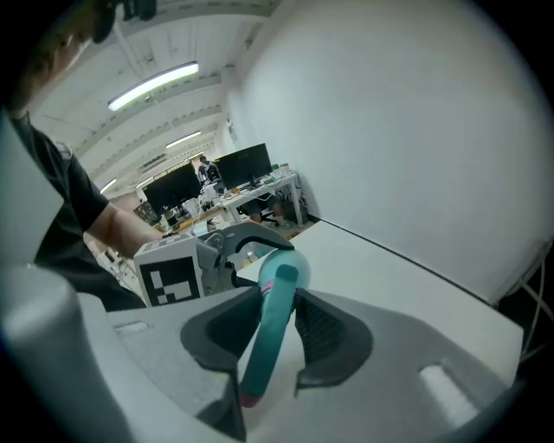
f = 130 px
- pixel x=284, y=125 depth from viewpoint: 138.1 cm
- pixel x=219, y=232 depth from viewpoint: 15.6 cm
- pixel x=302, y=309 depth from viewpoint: 8.7 cm
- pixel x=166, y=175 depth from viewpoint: 108.8 cm
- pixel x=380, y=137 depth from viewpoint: 64.8 cm
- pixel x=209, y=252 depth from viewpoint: 13.1 cm
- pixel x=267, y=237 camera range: 18.9 cm
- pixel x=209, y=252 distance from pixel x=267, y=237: 8.4 cm
